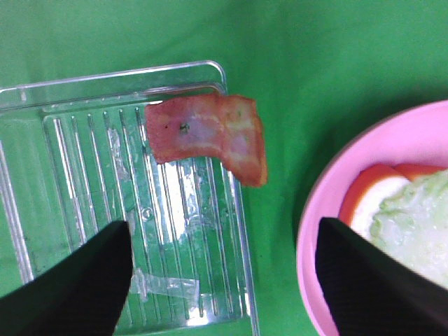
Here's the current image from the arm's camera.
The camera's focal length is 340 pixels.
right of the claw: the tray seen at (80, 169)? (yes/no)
no
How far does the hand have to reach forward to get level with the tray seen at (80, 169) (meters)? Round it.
Roughly 0.12 meters ahead of the tips.
